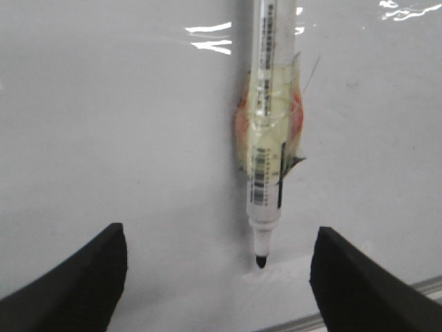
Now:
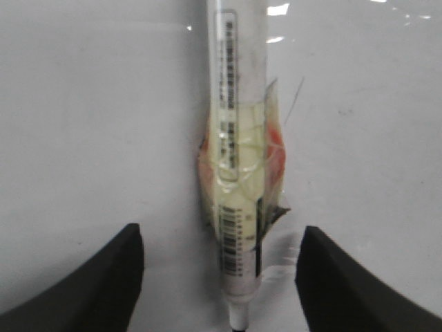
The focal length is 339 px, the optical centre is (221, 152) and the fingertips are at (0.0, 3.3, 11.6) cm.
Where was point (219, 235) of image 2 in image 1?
[250, 173]
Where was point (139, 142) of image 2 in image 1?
[188, 102]
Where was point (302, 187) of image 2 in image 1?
[315, 146]
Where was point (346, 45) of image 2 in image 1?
[354, 31]
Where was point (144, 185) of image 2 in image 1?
[191, 137]
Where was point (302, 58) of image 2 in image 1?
[320, 39]
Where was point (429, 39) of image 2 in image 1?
[420, 29]
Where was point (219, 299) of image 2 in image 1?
[245, 236]
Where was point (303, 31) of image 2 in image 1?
[321, 19]
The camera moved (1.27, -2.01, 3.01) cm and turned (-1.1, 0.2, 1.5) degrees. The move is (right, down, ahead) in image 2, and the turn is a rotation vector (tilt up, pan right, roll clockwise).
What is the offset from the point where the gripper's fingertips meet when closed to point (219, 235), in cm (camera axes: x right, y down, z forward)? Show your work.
In image 1: (250, 173)
Lens distortion: small
Corrected for the turn = (250, 173) rotated by (1.1, -0.2, -1.5) degrees = (249, 166)
Shift in y = 166 − 235 = -69 px
Pixels from centre = 166 − 152 = 14 px
Depth = (focal length × move down − pixels from centre × move ahead) / shift = (339 × (-2.01) − 14 × 3.01) / (-69) = (-681.39 − 42.14) / (-69) = -723.53 / (-69) = 10.5 cm
Right of the camera = (x − centre x) × depth / focal length = (219 − 221) × 10.5 / 339 = -0.1 cm
Down from the camera = (y − centre y) × depth / focal length = (235 − 152) × 10.5 / 339 = 2.6 cm
Offset = (right, down, depth) − fingertips = (-0.1, 2.6, 10.5) − (0.0, 3.3, 11.6) = (-0.1, -0.7, -1.1) cm
Between the fingers? maybe
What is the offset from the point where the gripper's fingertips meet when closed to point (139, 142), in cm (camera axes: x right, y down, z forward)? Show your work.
In image 1: (188, 102)
Lens distortion: small
Corrected for the turn = (188, 102) rotated by (1.1, -0.2, -1.5) degrees = (185, 96)
Shift in x = 185 − 139 = 46 px
Pixels from centre = 185 − 221 = -36 px
Depth = (focal length × move right − pixels from centre × move ahead) / shift = (339 × 1.27 − (-36) × 3.01) / 46 = (430.53 − (-108.36)) / 46 = 538.89 / 46 = 11.7 cm
Right of the camera = (x − centre x) × depth / focal length = (139 − 221) × 11.7 / 339 = -2.8 cm
Down from the camera = (y − centre y) × depth / focal length = (142 − 152) × 11.7 / 339 = -0.3 cm
Offset = (right, down, depth) − fingertips = (-2.8, -0.3, 11.7) − (0.0, 3.3, 11.6) = (-2.8, -3.6, 0.1) cm
Between the fingers? no
